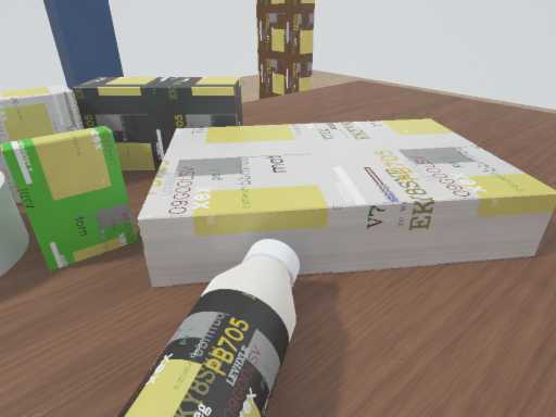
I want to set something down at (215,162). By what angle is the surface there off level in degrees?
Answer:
0 degrees
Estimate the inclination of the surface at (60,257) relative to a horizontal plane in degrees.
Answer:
90 degrees
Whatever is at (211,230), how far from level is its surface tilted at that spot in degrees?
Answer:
90 degrees
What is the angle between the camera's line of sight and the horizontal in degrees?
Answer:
29 degrees
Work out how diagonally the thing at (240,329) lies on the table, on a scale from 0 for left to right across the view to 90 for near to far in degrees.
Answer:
73 degrees
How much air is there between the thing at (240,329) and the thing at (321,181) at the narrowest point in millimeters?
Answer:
6 mm
